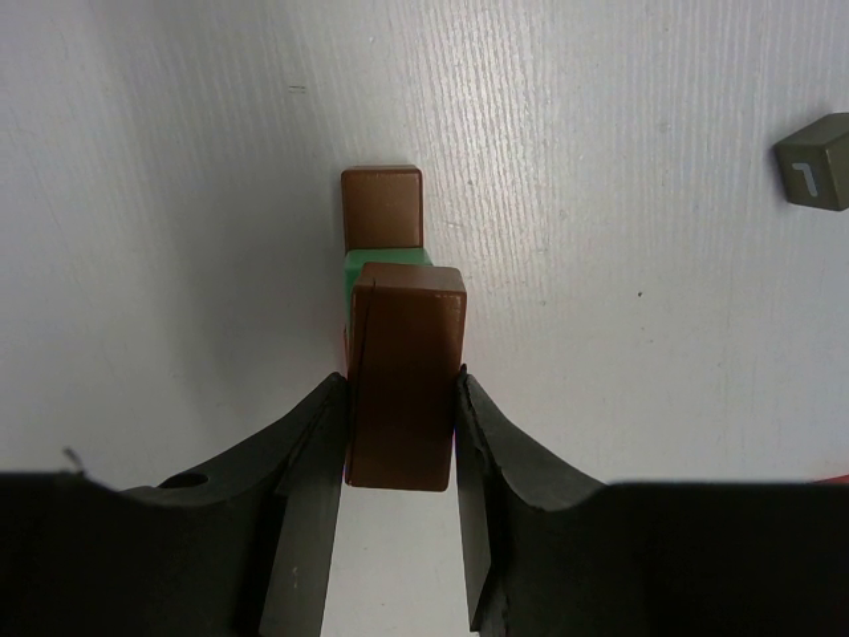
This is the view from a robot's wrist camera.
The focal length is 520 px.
Which of the dark grey block at (812,162) and the brown bar at (405,378) is closer to the fingertips of the robot arm? Answer in a sentence.
The brown bar, it's closer.
